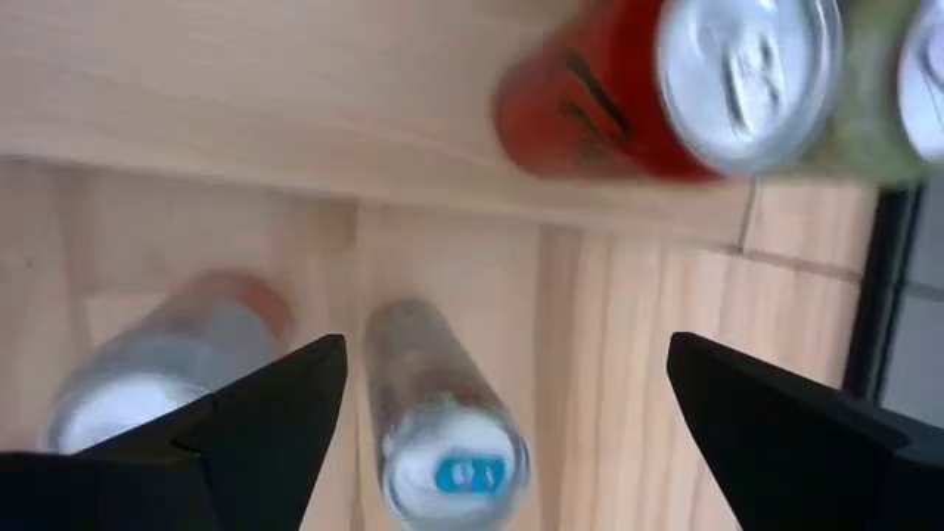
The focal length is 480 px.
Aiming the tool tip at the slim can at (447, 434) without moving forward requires 0.02 m to the left and 0.05 m down.
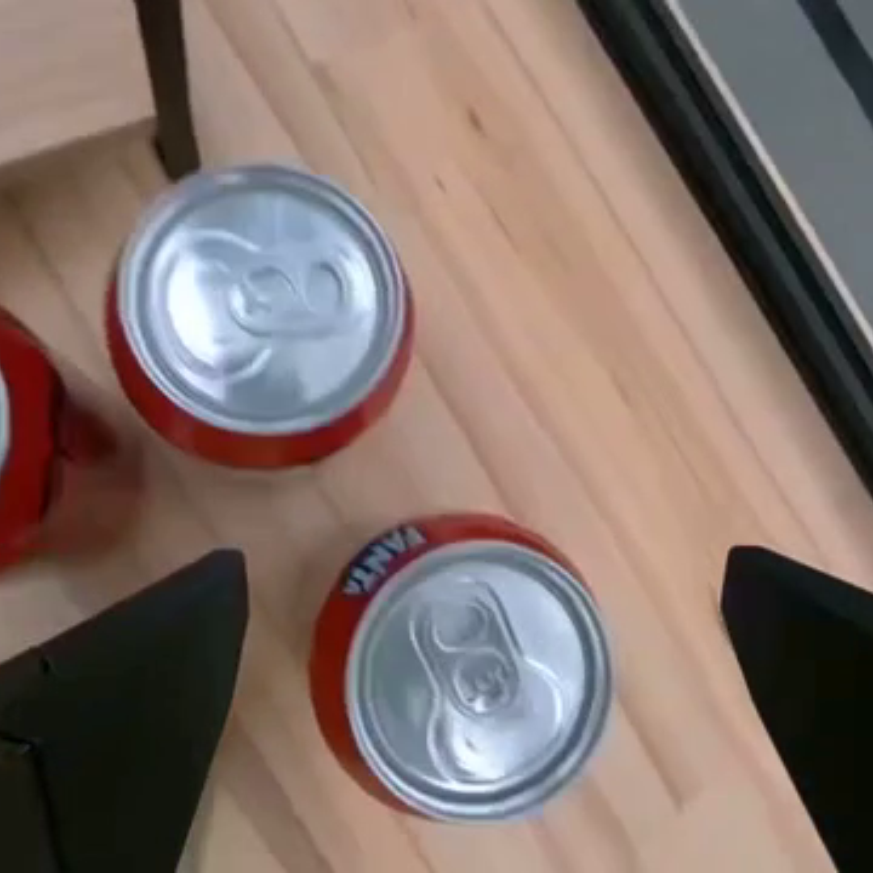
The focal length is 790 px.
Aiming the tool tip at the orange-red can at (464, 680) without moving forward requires 0.00 m to the left and 0.04 m down.
